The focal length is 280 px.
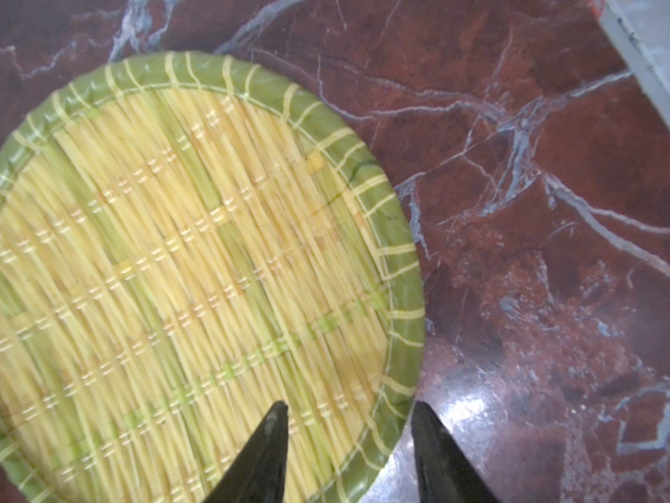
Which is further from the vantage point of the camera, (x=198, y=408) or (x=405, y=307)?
(x=198, y=408)

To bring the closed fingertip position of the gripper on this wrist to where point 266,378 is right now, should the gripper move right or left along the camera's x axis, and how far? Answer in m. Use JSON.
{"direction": "left", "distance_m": 0.033}

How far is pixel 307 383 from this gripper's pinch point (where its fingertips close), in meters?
0.025

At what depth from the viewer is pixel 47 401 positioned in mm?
123

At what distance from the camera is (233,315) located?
0.398 feet

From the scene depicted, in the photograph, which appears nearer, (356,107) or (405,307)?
(405,307)

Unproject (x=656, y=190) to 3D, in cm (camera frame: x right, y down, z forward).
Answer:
(12.9, -2.3, 10.7)

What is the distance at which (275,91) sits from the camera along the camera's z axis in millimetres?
103

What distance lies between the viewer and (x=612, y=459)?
4.36 inches

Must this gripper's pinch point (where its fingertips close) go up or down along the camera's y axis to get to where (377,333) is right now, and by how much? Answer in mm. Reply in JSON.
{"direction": "up", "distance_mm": 22}

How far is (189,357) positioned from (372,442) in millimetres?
82

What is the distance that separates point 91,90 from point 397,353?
14.5cm

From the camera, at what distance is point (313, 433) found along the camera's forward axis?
0.112 metres

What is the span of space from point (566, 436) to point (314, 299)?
0.386 feet

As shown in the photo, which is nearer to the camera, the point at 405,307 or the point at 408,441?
the point at 405,307

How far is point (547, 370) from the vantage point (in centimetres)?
11.3

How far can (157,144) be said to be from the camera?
116mm

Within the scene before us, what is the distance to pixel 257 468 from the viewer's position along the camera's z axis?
2.65 inches

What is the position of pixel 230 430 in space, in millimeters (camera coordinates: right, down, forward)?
(-44, 70, 120)

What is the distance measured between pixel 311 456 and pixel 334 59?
152mm

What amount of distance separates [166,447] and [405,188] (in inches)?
5.67

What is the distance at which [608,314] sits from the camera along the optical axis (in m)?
0.110

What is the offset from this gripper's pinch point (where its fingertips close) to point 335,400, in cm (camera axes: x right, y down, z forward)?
(-0.5, 0.3, 1.6)

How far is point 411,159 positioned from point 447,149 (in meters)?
0.016

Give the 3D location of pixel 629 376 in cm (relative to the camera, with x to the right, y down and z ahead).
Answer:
(12.1, 4.8, 10.9)
